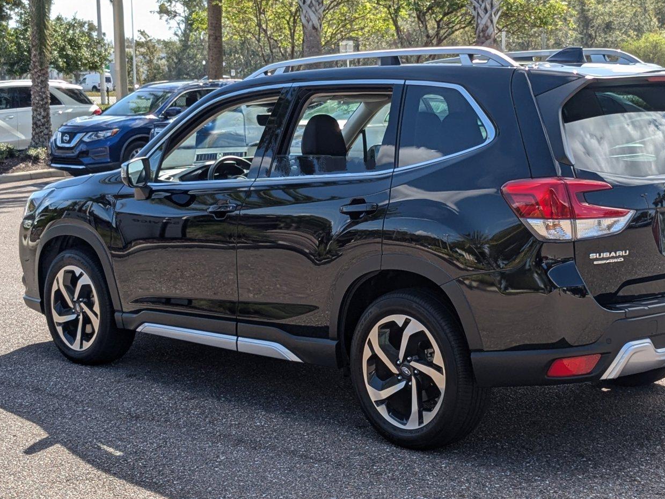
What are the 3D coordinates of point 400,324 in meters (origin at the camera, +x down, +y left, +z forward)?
(0.35, -0.32, 4.63)

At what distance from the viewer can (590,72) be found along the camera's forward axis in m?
4.43

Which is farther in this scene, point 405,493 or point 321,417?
point 321,417

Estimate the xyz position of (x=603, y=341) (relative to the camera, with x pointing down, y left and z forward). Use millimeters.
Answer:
(390, -1143, 4171)

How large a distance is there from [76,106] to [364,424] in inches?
817

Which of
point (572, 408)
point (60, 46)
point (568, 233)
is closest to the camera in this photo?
point (568, 233)

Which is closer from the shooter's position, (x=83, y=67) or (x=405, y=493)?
(x=405, y=493)

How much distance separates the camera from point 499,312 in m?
4.26

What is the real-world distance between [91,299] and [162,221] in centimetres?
91

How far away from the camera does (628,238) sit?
4.20m

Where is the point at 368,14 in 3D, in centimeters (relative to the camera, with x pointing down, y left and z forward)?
(-862, -132, 3641)

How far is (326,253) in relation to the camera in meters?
4.91

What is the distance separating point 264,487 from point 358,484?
0.40 m

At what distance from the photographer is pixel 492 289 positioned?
4.26 m

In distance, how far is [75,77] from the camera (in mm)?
73833

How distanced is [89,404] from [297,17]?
3293 cm

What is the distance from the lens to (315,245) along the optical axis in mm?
4967

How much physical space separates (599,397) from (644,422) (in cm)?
48

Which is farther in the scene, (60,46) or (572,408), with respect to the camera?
(60,46)

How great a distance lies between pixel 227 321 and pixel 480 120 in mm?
1906

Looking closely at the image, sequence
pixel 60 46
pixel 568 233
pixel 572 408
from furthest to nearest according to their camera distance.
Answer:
pixel 60 46 > pixel 572 408 > pixel 568 233

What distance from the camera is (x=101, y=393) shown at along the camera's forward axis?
5.84 meters

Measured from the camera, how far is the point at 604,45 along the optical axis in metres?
75.8
